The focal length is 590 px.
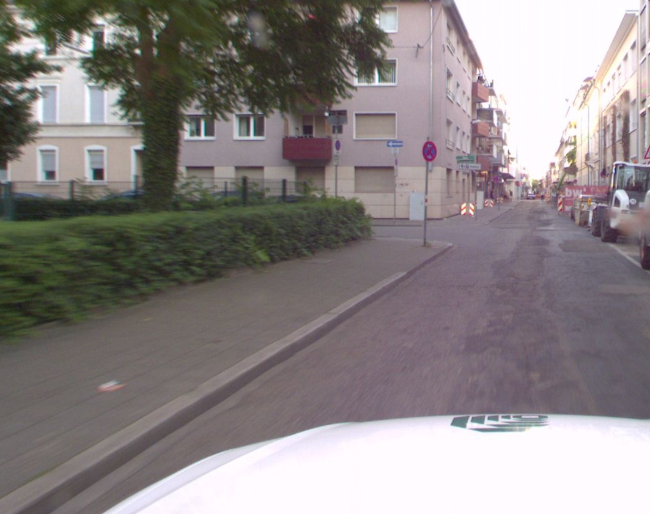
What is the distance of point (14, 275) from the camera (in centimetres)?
684

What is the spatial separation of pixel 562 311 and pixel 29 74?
2018 cm

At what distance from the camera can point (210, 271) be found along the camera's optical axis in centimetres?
992

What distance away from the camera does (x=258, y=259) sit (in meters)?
11.8

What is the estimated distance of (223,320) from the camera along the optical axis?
23.7ft

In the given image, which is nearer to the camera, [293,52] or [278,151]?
[293,52]

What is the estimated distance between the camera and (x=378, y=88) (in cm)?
3077

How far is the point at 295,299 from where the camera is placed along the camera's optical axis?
8290mm

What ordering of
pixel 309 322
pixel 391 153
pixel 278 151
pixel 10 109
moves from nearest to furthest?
pixel 309 322, pixel 10 109, pixel 391 153, pixel 278 151

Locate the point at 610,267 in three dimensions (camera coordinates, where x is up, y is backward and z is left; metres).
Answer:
(-0.27, -10.27, -5.33)

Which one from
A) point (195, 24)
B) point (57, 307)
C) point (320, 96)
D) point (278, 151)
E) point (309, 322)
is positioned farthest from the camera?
point (278, 151)

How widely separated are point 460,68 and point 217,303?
3225cm

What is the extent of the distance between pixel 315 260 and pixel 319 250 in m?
1.96

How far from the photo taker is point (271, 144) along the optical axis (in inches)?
1300

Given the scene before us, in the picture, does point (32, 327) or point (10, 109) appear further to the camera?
point (10, 109)

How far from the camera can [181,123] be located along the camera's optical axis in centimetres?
1412

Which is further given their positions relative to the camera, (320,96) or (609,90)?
(609,90)

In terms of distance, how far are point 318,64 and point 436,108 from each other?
54.6ft

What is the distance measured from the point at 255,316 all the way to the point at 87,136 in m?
32.2

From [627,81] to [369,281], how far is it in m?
36.9

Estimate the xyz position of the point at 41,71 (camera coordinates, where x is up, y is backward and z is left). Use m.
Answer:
(6.02, -21.83, 8.63)

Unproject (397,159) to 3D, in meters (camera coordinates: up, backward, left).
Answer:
(4.70, -28.92, -3.66)

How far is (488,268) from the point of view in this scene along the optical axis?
10.7m
